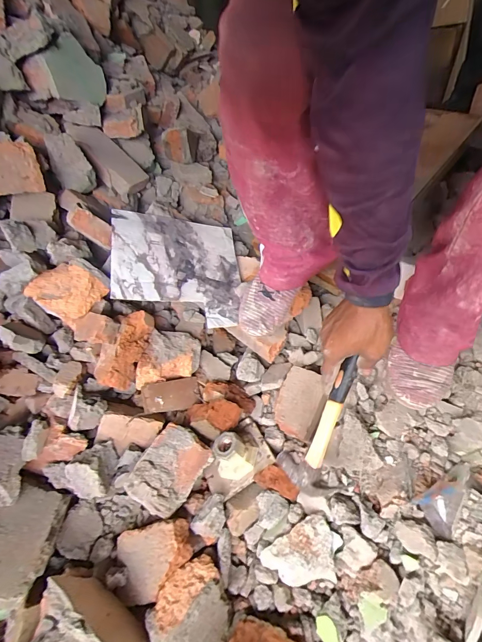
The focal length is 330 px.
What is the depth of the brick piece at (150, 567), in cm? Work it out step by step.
Edge pixels: (154, 523), (154, 602)
Physical span: about 12.8 cm
Span in pixels = 602 - 523 = 79 px
Distance from the camera = focal length * physical span / span in pixels = 330 * 12.8 / 79 = 53.5 cm
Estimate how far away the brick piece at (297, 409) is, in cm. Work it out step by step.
Edge pixels: (311, 370), (287, 436)
Physical span: about 13.4 cm
Span in pixels = sqrt((311 - 287)^2 + (436 - 370)^2) = 70 px
Distance from the camera = focal length * physical span / span in pixels = 330 * 13.4 / 70 = 63.2 cm
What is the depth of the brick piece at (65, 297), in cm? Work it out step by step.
Edge pixels: (46, 311), (88, 269)
Physical span: about 12.4 cm
Span in pixels = sqrt((88 - 46)^2 + (311 - 269)^2) = 59 px
Distance from the camera = focal length * physical span / span in pixels = 330 * 12.4 / 59 = 69.4 cm
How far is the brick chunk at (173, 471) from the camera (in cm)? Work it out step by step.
Edge pixels: (194, 433), (145, 508)
Physical span: about 16.2 cm
Span in pixels = sqrt((194 - 145)^2 + (508 - 433)^2) = 90 px
Distance from the camera = focal length * physical span / span in pixels = 330 * 16.2 / 90 = 59.4 cm
